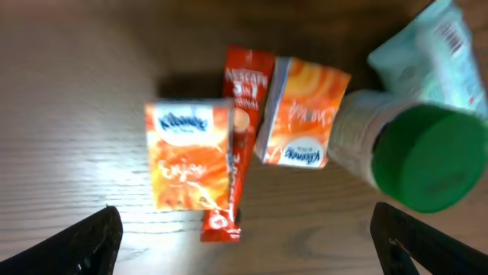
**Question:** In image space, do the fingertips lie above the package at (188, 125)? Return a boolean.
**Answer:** false

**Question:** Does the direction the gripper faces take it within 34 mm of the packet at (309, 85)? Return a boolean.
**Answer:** false

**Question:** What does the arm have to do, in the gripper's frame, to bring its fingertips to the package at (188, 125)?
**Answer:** left 30 mm, up 18 mm and forward 58 mm

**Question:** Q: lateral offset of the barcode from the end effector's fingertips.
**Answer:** right 161 mm

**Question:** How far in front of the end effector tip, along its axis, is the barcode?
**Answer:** about 139 mm

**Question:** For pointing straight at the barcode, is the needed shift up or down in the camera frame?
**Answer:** up

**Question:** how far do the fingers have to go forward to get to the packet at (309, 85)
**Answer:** about 93 mm

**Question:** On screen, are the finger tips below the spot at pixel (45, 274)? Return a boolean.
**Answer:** false

